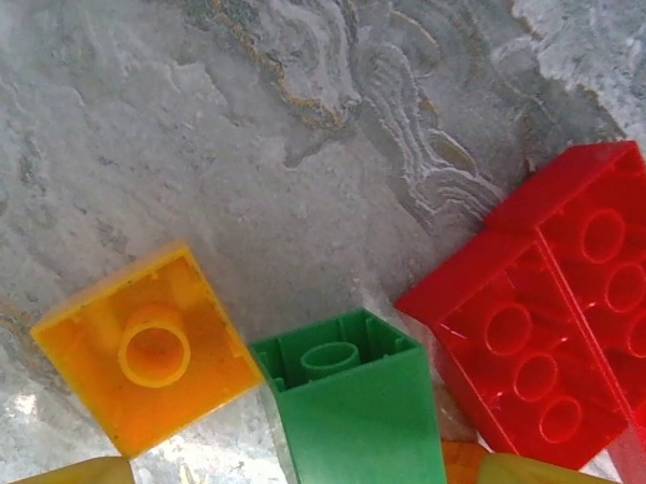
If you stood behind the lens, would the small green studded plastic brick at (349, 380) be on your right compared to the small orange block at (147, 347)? yes
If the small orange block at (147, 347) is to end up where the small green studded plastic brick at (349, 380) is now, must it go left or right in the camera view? right
